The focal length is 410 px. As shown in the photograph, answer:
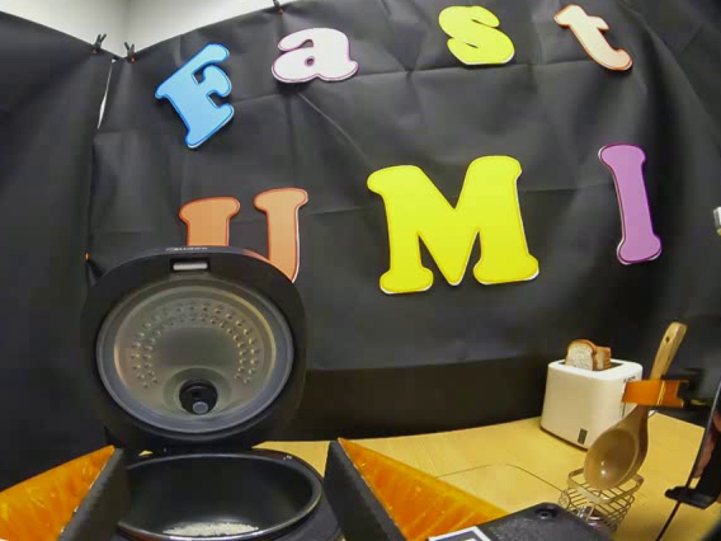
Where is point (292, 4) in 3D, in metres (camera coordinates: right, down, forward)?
(-0.117, -0.871, 0.922)

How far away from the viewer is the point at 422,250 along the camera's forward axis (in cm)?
81.4

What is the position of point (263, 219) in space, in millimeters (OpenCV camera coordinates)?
(-216, -133, 885)

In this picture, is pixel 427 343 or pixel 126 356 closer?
pixel 126 356

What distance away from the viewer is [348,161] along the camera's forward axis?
0.860m

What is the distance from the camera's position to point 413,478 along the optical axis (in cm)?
11.5

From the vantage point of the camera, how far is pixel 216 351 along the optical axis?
1.192ft

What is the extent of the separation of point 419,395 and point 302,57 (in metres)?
0.945

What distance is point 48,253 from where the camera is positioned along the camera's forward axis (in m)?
0.765

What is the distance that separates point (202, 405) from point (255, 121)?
808 millimetres

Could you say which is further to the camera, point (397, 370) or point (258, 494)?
point (397, 370)

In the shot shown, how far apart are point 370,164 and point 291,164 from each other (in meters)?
0.185

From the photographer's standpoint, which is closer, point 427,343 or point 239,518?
point 239,518

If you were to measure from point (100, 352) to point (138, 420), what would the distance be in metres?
0.098

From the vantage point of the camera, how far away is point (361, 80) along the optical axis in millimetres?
870

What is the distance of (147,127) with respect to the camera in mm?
965

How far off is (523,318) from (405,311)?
9.84 inches

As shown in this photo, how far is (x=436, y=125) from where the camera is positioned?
32.55 inches

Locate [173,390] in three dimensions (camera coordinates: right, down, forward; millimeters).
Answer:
(-183, 141, 358)

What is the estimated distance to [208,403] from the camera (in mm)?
366

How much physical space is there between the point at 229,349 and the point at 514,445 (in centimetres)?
61.9
